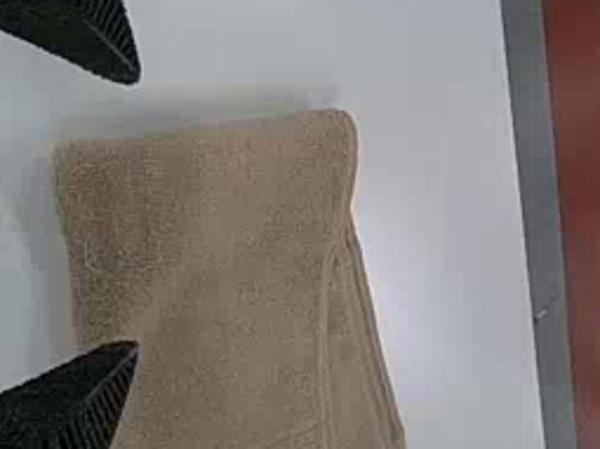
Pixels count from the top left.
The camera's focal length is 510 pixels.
What's the distance between the point at (x=203, y=250) and the point at (x=594, y=292) in mm?
2676 millimeters
Tell me how far into the scene the point at (x=257, y=252) sits, measured from the camera. Report lengths in mm.
319 millimeters
How far back from the lens is the point at (x=92, y=62) in mm?
185 millimeters
i need the depth for the point at (x=43, y=222)
Report lengths in mm.
268 millimeters
Is it the point at (x=596, y=182) or the point at (x=203, y=250) that's closer to the camera?
the point at (x=203, y=250)
I'm wondering how far the point at (x=596, y=182) is from the point at (x=43, y=222). Report lengths in mm.
2610 millimeters
distance camera the point at (x=594, y=292)
Report lengths in mm.
2460 millimeters
Could you estimate how far the point at (x=325, y=196) is from the camera in mm?
329 millimeters
